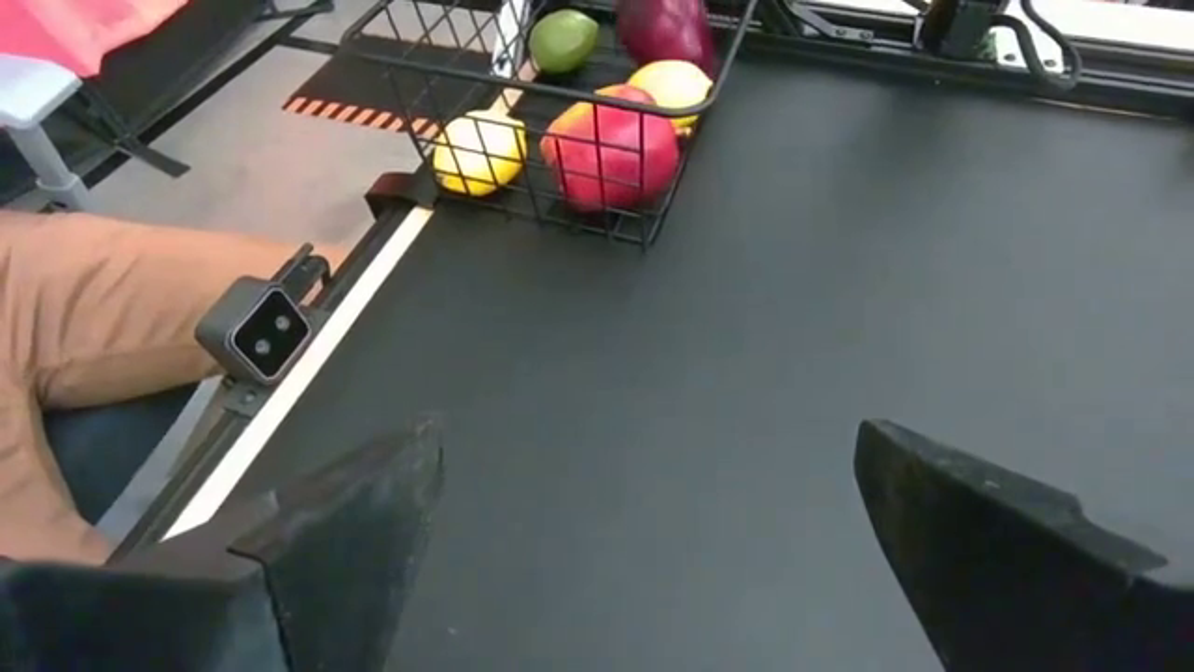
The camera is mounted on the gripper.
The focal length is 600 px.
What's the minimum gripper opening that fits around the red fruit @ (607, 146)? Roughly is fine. 9 cm
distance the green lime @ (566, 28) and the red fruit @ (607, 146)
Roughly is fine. 21 cm
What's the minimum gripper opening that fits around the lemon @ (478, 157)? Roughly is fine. 6 cm
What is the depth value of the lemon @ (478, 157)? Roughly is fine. 42 cm
